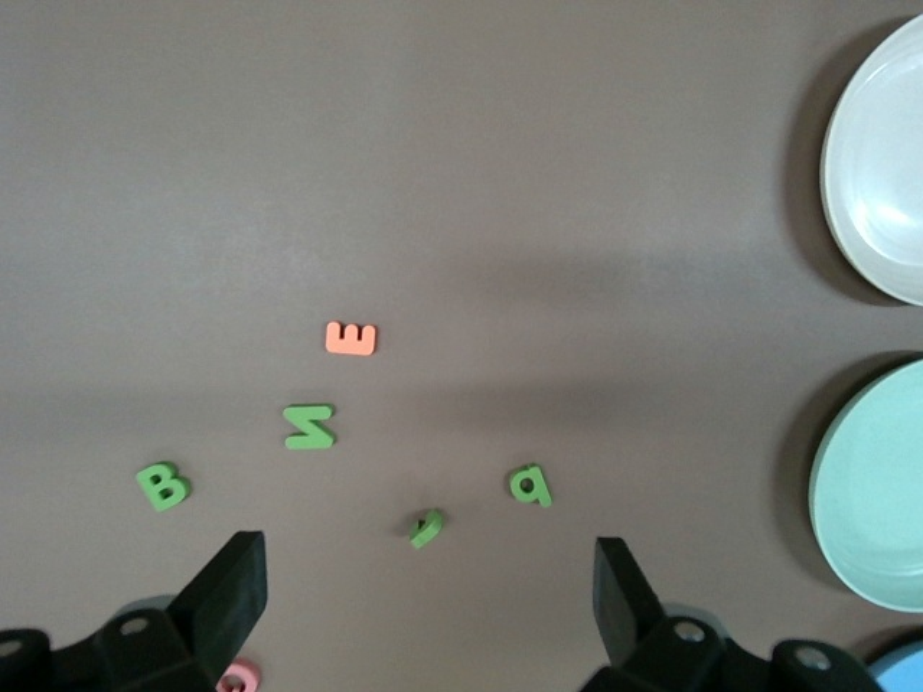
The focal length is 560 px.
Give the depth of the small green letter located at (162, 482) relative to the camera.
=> 37.6 centimetres
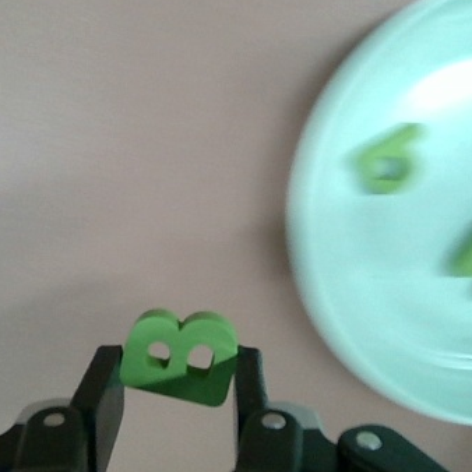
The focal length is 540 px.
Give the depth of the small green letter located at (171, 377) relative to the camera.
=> 15.2 centimetres
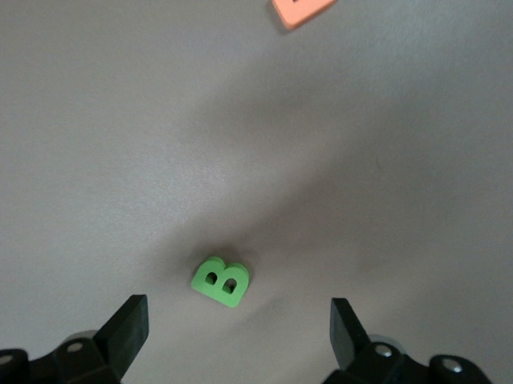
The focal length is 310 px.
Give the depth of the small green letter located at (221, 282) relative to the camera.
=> 18.6 centimetres
